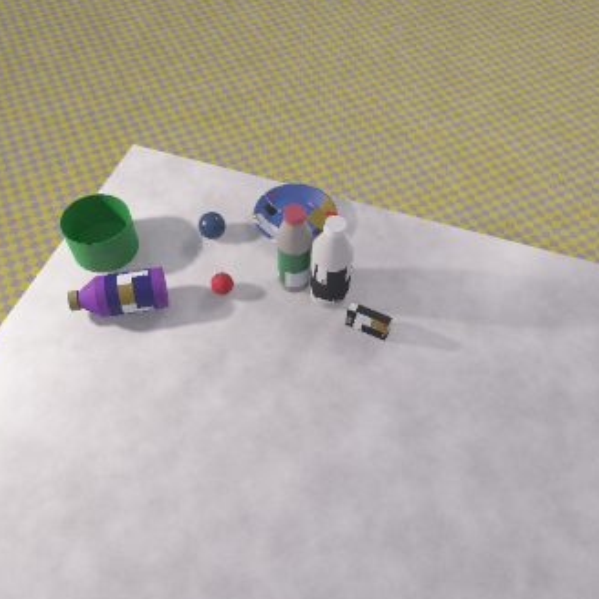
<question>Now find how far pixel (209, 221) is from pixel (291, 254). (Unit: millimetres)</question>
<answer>about 179 mm</answer>
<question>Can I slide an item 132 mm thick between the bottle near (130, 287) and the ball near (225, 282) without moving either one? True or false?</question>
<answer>false</answer>
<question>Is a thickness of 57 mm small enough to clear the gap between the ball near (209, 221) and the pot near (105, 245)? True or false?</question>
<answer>true</answer>
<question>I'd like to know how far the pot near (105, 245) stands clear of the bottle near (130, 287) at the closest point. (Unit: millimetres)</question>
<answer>about 39 mm</answer>
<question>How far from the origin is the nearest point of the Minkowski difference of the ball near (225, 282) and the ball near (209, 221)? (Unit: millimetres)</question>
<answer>about 78 mm</answer>
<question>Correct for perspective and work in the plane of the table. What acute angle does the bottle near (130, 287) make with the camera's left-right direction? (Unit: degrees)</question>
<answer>about 11°</answer>
